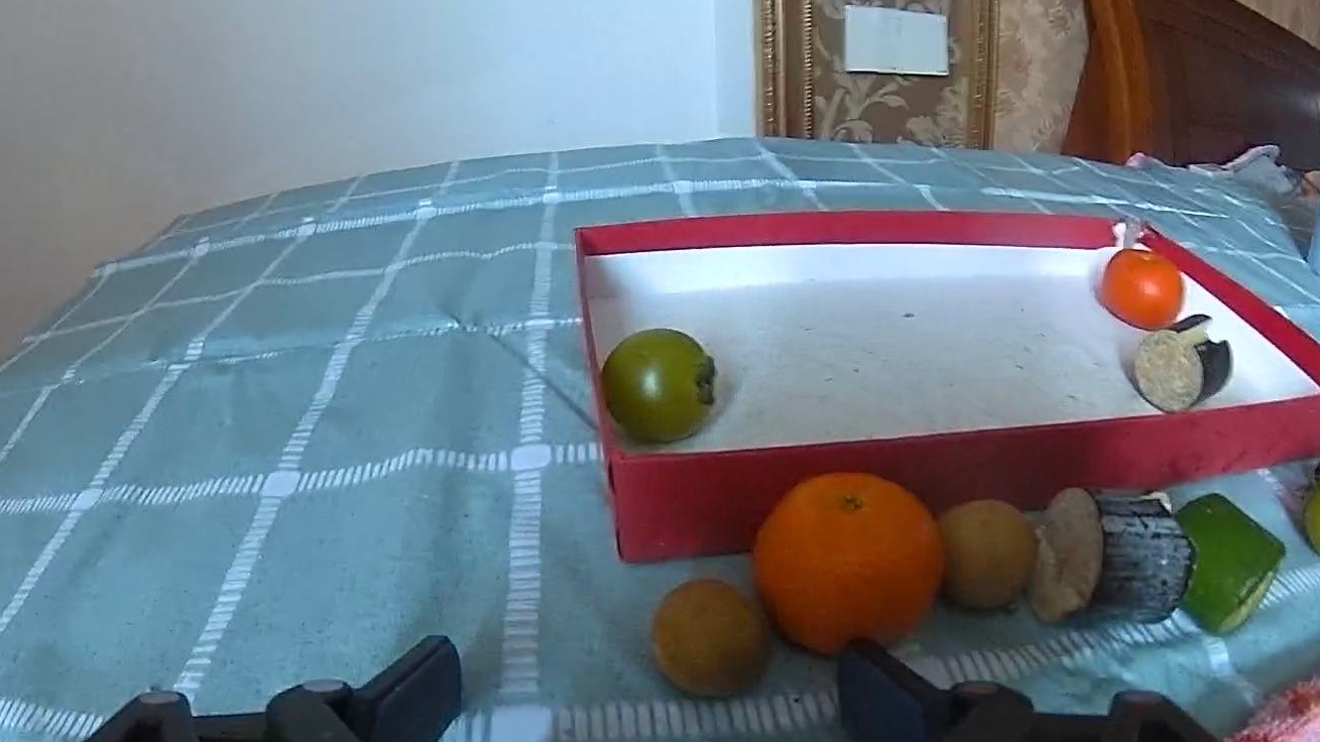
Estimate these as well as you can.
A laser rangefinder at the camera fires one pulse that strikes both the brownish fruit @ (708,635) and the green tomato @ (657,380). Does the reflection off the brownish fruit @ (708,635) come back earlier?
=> Yes.
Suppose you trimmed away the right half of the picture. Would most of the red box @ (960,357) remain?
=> No.
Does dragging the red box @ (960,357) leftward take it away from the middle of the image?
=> No.
